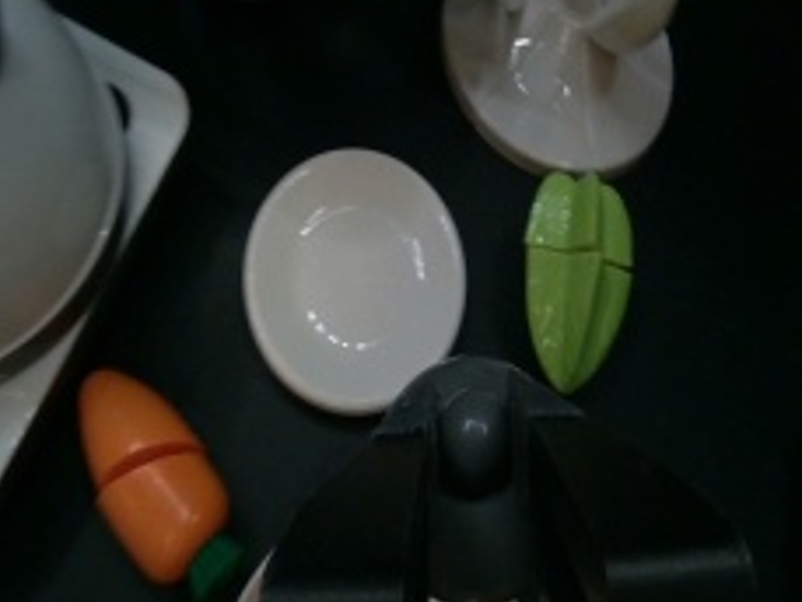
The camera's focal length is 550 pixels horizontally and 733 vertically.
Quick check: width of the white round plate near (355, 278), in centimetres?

about 9.8 cm

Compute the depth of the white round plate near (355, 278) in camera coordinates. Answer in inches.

about 10.1 in

